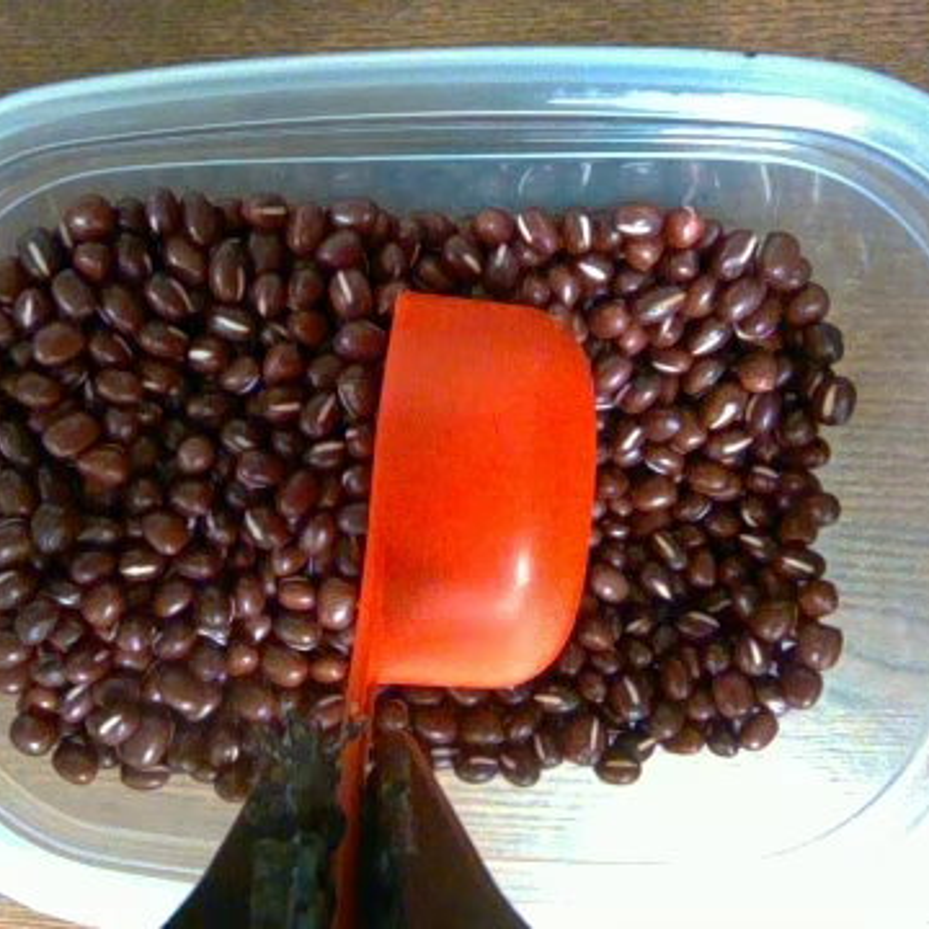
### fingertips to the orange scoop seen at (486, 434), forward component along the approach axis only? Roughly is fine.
3cm

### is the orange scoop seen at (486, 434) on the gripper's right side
yes

